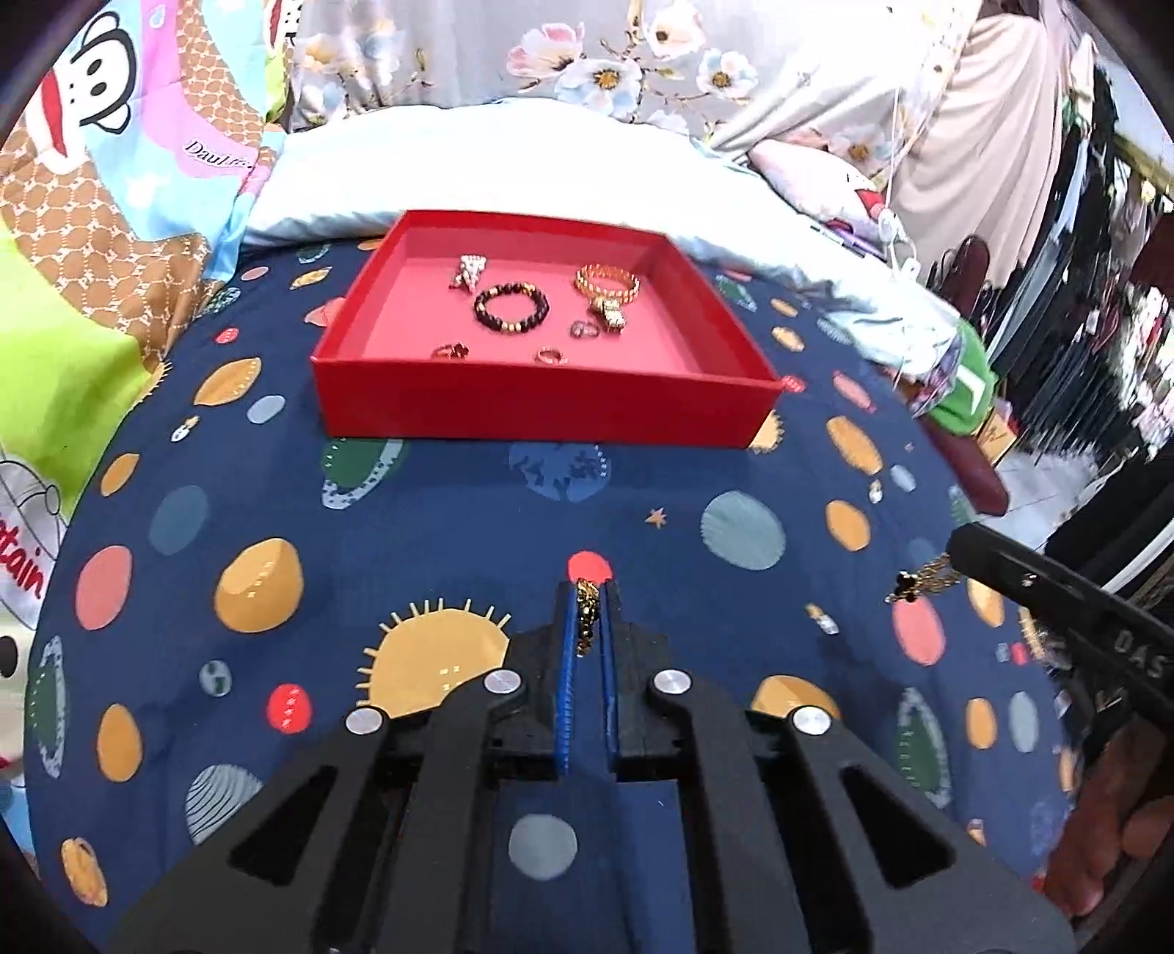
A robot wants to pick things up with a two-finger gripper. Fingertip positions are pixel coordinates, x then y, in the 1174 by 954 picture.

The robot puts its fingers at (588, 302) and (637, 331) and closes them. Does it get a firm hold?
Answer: Yes

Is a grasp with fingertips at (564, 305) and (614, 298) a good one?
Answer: No

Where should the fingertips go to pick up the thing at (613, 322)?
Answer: [[586, 318], [628, 318]]

